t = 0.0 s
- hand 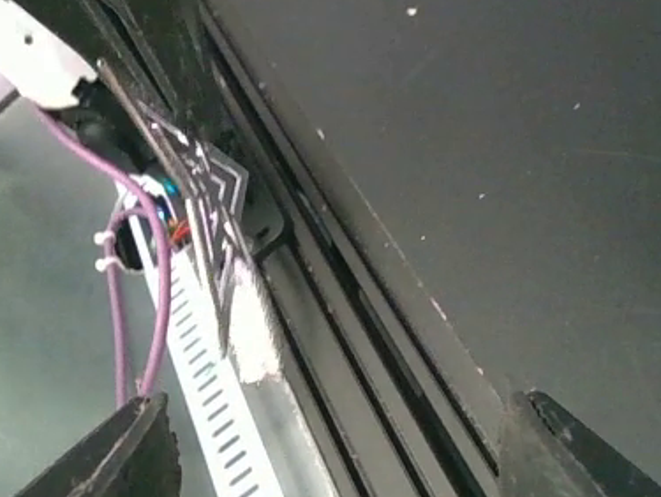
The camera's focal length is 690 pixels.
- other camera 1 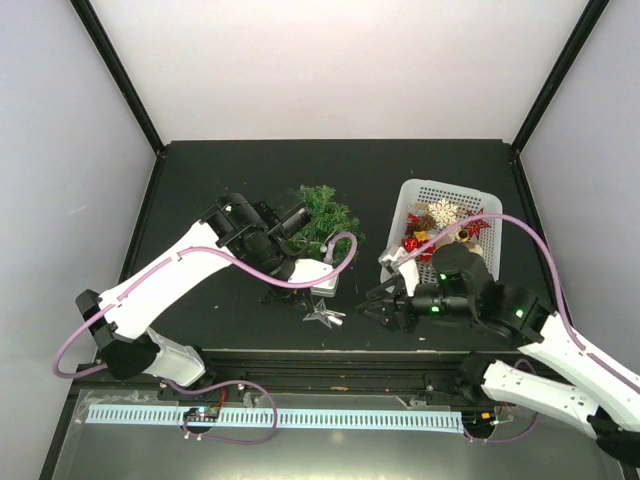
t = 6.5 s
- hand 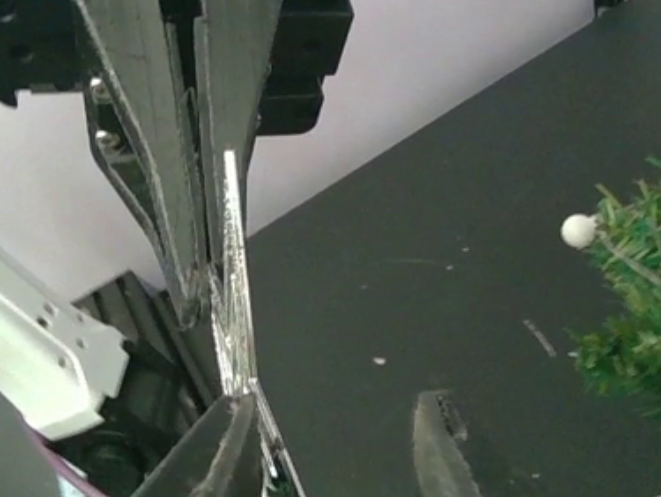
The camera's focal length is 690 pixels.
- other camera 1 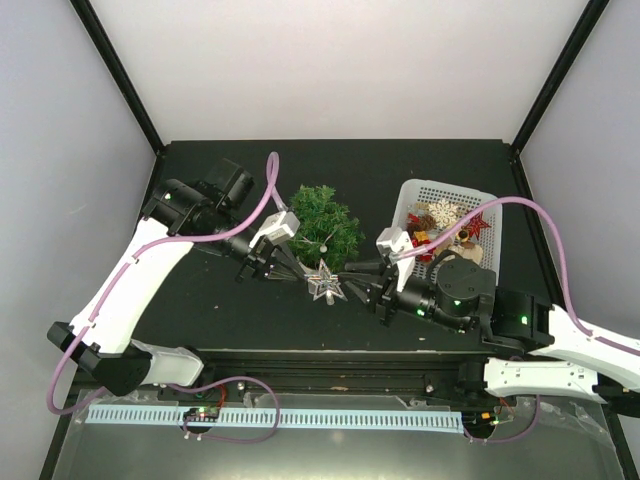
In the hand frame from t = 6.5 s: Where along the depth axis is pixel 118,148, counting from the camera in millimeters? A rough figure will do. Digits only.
185
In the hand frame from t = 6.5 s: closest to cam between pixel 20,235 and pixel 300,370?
pixel 300,370
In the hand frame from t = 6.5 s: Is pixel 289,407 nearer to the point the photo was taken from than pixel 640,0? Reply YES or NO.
YES
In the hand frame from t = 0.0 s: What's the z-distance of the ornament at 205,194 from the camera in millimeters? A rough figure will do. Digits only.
155
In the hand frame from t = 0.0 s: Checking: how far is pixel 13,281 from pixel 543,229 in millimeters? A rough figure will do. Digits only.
463
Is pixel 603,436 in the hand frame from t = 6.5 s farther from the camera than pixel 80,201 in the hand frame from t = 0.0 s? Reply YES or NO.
NO
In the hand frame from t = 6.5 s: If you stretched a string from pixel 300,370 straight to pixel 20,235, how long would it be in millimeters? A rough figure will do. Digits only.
342
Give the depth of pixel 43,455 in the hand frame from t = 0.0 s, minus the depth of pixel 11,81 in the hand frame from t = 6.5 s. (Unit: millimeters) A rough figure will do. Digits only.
322
